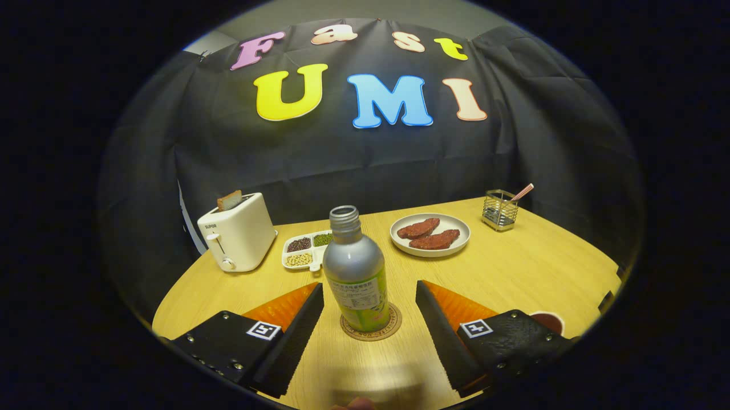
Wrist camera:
What's the range from the camera to the spot at (446,91) in cm? Format: JSON
=> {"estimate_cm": 57.3}
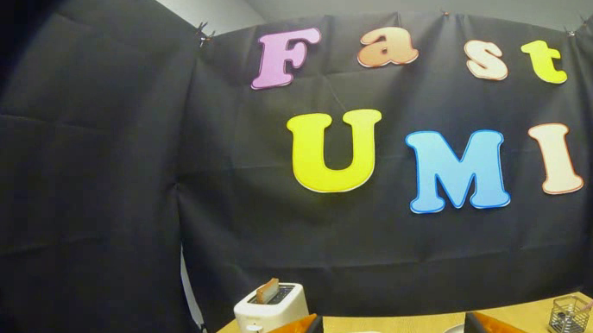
What's the range from the camera to the spot at (307,243) in cm? Format: JSON
=> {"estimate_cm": 82.4}
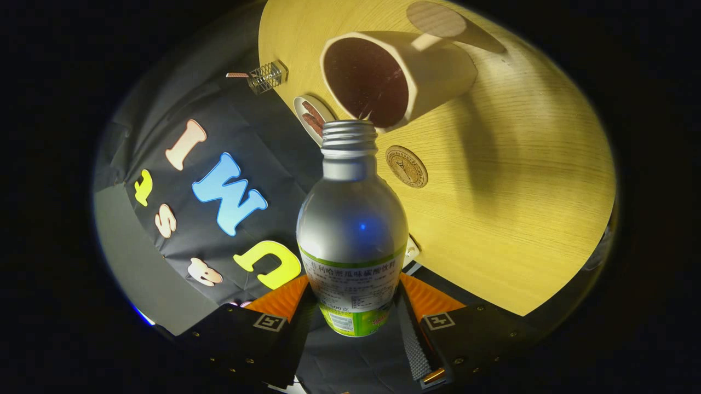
What's the range from the camera to the spot at (205,232) in cm? Format: JSON
=> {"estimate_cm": 60.0}
